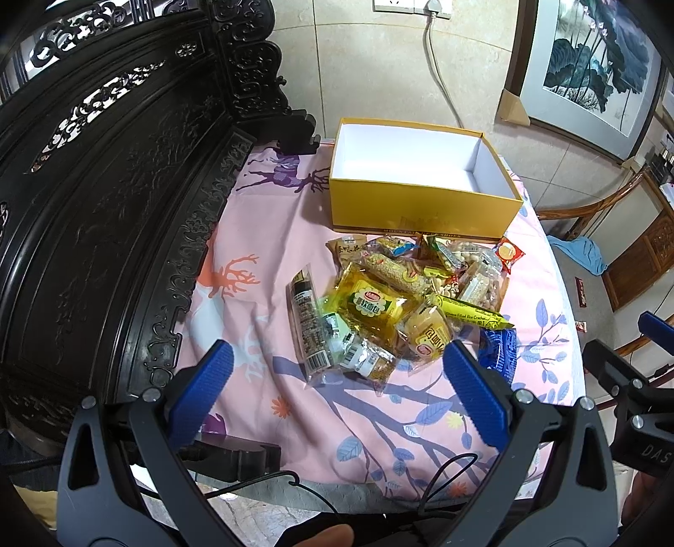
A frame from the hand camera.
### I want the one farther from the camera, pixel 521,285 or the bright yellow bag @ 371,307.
Pixel 521,285.

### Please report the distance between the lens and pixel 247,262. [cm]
43.7 cm.

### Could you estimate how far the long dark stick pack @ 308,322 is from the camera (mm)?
339 mm.

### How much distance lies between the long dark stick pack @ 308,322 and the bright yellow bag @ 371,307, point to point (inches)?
3.4 in.

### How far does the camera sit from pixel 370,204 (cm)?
39.4 cm.

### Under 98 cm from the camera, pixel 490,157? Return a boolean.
True

